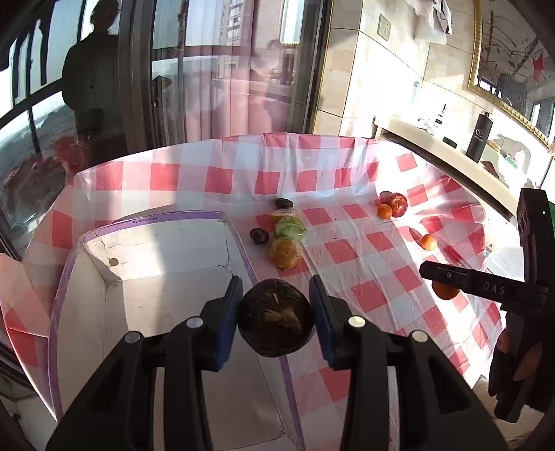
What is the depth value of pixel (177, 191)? 38.9 centimeters
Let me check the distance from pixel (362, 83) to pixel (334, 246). 51.9 centimeters
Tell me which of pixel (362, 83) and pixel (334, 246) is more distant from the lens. Pixel (362, 83)
